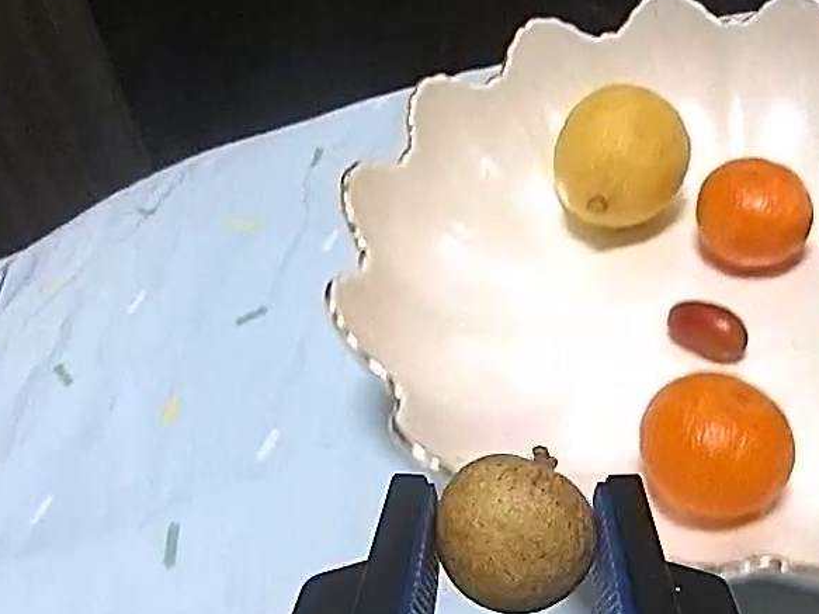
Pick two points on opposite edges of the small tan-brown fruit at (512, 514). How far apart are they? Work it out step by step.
Real span ≈ 2.2 cm
Opposite edges: (503, 452), (527, 613)
Span in the image = √((527 − 503)² + (613 − 452)²) = 163 px
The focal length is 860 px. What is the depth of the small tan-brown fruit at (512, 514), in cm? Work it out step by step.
Depth = focal length × real span ÷ span in the image = 860 × 2.2 ÷ 163 = 11.6 cm
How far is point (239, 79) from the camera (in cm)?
66.6
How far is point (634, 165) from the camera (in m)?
0.322
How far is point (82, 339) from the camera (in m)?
0.351
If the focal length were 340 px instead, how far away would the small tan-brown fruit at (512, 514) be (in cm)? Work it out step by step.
Depth = focal length × real span ÷ span in the image = 340 × 2.2 ÷ 163 = 4.6 cm
